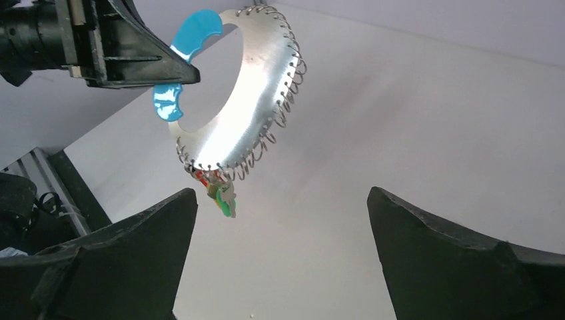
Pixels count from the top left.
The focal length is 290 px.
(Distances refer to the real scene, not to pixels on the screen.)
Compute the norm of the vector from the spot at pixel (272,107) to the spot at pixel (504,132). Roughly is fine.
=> Approx. 39 centimetres
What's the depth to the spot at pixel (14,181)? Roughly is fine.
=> Approx. 41 centimetres
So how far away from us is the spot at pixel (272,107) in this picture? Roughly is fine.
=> Approx. 27 centimetres
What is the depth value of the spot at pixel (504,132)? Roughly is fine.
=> Approx. 44 centimetres
